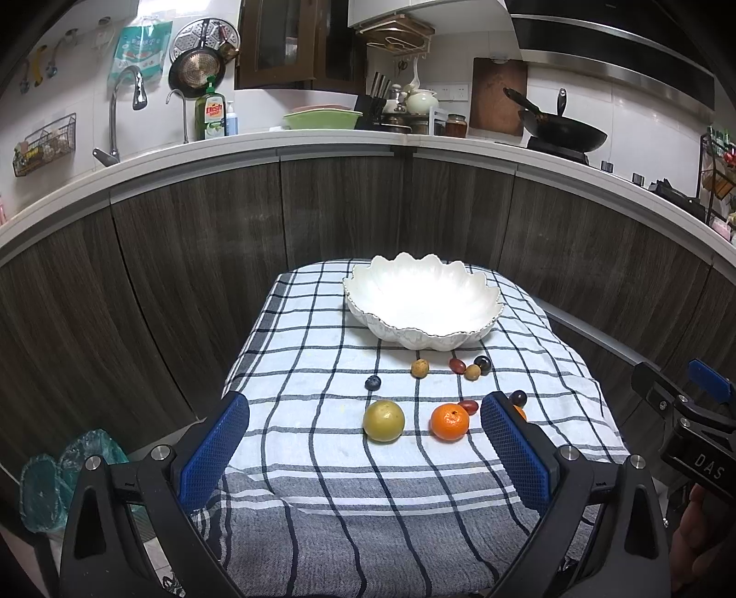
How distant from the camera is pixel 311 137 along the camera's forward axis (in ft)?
1.889

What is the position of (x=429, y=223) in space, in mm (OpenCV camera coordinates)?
(214, -290, 867)

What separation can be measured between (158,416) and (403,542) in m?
0.726

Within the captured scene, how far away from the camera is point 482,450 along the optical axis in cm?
28.3

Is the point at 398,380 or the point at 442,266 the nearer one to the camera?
the point at 398,380

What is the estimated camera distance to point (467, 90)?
0.976 meters

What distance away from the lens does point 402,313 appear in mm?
523

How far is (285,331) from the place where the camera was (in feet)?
1.546

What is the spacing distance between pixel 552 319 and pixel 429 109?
102.2 centimetres

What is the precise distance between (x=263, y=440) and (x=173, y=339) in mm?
446

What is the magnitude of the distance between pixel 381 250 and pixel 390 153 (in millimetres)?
336

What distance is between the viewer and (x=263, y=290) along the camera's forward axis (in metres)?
0.707

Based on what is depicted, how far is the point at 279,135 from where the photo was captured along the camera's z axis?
523mm

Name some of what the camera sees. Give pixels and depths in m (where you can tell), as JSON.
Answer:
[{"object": "checked cloth", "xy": [322, 350], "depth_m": 0.439}, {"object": "blueberry", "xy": [373, 382], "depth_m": 0.369}, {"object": "white scalloped bowl", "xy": [421, 298], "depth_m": 0.566}, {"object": "yellow-green round fruit", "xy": [383, 420], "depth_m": 0.287}, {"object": "sink tap", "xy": [113, 123]}, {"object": "white counter", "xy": [322, 140], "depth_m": 0.600}]

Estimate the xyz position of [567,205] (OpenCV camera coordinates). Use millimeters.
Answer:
(497, -260, 518)

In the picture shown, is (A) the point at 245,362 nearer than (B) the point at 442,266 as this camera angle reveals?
Yes

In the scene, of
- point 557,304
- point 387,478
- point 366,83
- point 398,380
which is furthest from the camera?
point 366,83

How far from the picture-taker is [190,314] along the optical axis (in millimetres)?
579
